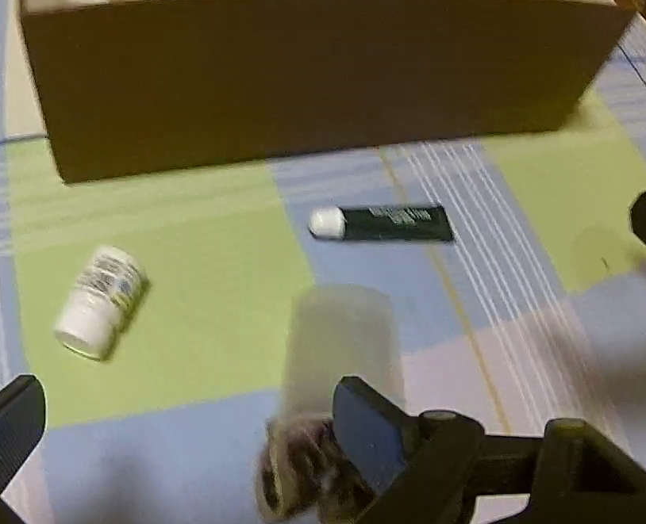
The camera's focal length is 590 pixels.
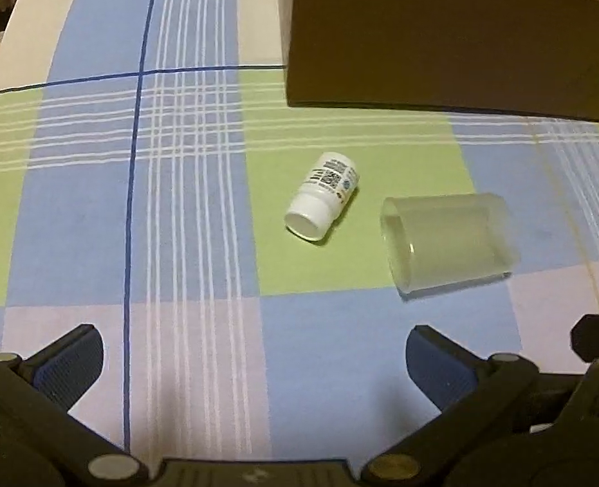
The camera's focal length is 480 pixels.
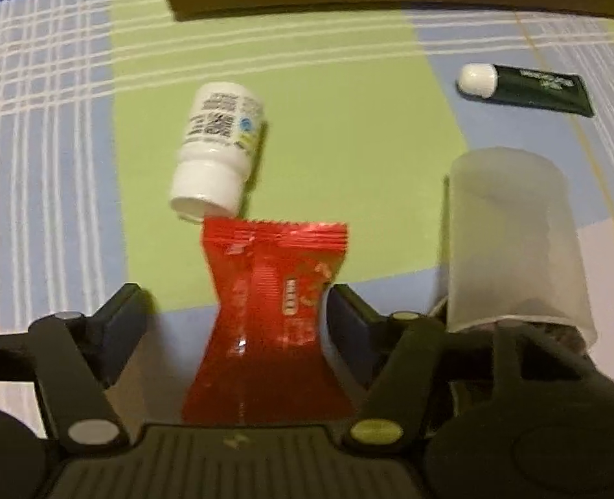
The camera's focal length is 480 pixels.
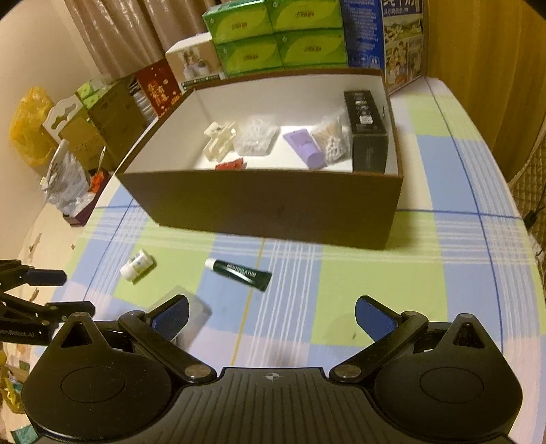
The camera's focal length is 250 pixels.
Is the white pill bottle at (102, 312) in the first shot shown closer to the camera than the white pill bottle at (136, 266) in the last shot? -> Yes
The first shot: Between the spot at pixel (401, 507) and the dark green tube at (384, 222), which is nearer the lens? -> The spot at pixel (401, 507)
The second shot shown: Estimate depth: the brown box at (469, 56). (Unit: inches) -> About 10.8 inches
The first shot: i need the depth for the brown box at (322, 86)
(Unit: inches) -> About 11.4 inches
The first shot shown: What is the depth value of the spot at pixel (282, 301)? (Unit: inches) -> About 11.6 inches
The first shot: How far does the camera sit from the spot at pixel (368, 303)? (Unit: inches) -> About 11.9 inches
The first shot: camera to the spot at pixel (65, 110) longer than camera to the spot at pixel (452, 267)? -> No
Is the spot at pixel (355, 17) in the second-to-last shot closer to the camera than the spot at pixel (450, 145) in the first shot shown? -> Yes
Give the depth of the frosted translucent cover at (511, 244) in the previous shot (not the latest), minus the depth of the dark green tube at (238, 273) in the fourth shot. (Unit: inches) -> -5.6 inches
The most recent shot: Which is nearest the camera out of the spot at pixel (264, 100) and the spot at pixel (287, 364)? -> The spot at pixel (287, 364)
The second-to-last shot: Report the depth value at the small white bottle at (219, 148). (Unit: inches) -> About 6.2 inches
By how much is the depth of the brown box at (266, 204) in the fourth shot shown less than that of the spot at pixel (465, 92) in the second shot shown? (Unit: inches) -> 1.9 inches
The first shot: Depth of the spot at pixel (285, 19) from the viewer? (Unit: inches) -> About 9.5 inches
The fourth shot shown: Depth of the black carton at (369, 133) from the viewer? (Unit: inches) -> About 10.8 inches
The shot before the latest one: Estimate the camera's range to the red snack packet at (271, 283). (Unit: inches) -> About 6.0 inches
